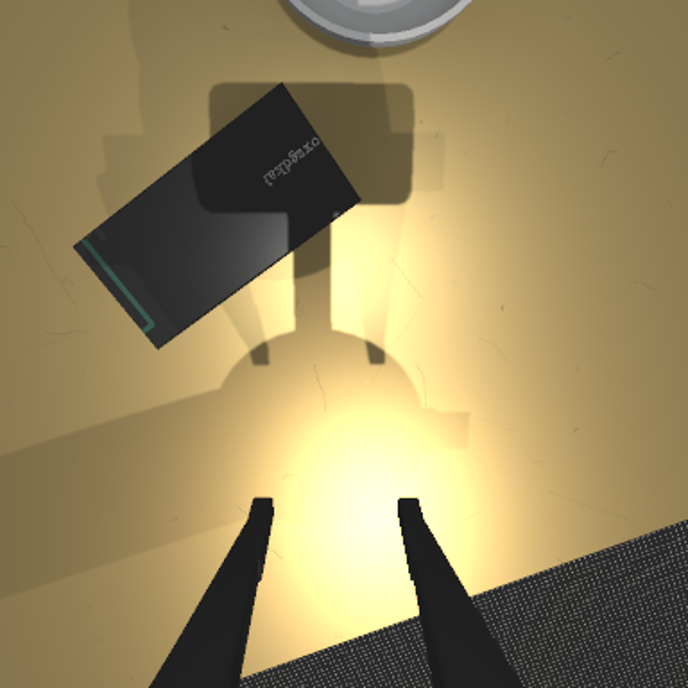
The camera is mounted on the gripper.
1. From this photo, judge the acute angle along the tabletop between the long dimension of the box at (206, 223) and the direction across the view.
35 degrees
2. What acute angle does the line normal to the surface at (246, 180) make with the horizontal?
90 degrees
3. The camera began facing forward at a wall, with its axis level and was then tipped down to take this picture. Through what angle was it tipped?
76 degrees
